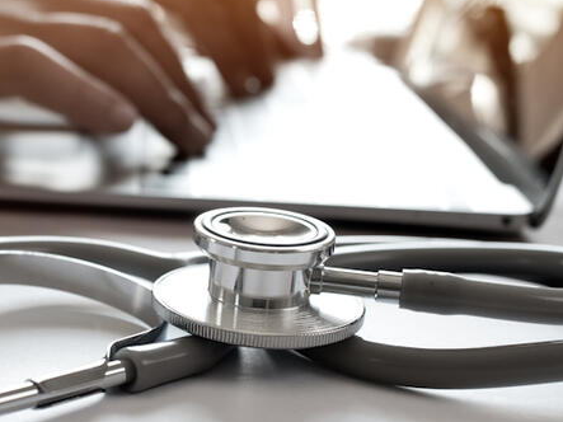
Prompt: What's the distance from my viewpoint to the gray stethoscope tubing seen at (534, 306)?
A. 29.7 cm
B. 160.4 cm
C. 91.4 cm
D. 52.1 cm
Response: A. 29.7 cm

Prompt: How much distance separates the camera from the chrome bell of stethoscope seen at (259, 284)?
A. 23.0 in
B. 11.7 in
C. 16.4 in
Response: B. 11.7 in

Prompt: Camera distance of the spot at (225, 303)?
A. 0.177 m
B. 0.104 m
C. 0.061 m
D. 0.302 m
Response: D. 0.302 m

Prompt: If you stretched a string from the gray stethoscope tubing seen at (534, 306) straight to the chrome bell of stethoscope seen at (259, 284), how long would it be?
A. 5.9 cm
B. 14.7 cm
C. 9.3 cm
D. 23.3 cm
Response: A. 5.9 cm

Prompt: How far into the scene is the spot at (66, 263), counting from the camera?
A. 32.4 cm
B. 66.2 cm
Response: A. 32.4 cm

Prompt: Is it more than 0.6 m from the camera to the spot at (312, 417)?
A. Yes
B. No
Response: B. No

